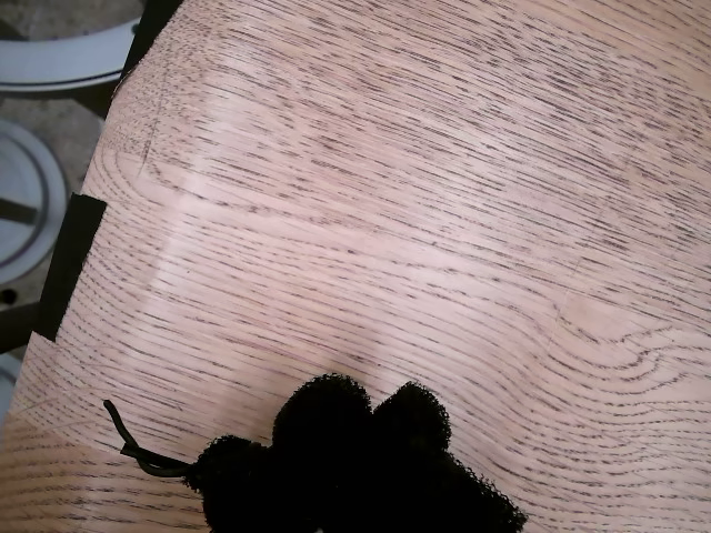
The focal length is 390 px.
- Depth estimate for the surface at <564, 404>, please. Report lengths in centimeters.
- 11.4 cm.
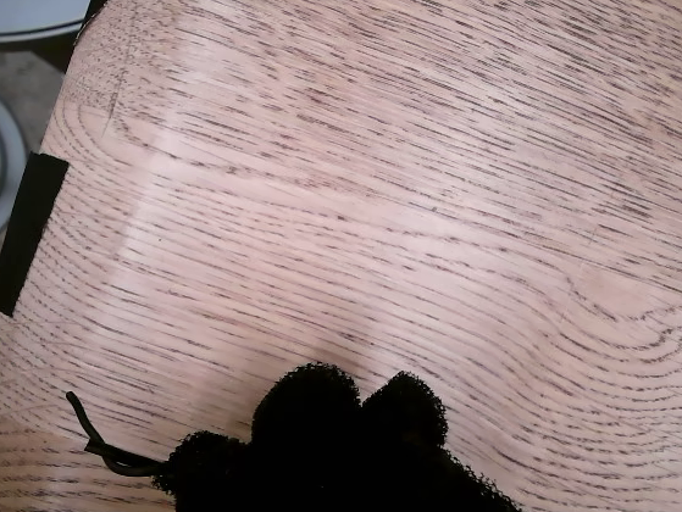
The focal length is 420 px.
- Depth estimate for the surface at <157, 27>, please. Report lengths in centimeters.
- 9.9 cm.
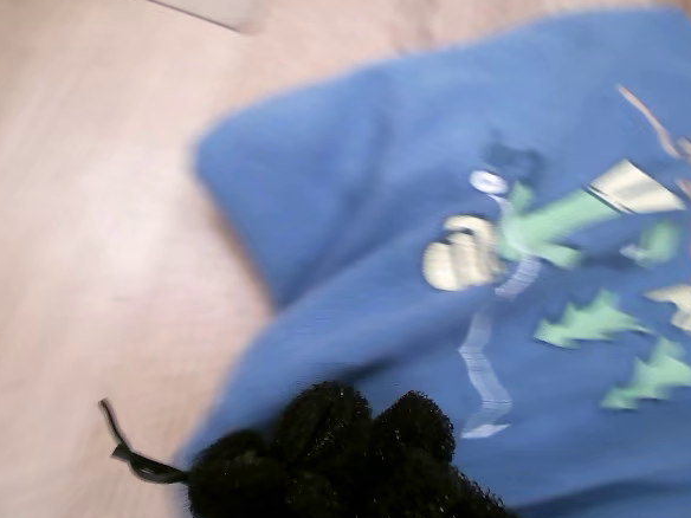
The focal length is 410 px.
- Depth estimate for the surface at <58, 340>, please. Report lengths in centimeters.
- 14.1 cm.
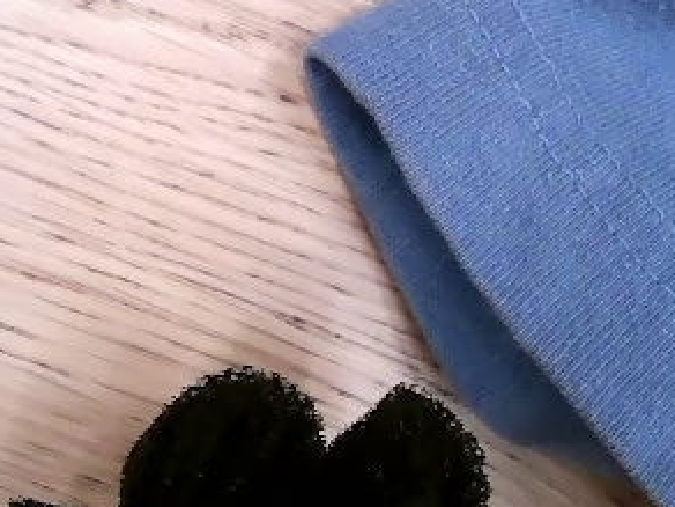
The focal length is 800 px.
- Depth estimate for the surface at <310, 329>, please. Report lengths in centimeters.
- 10.8 cm.
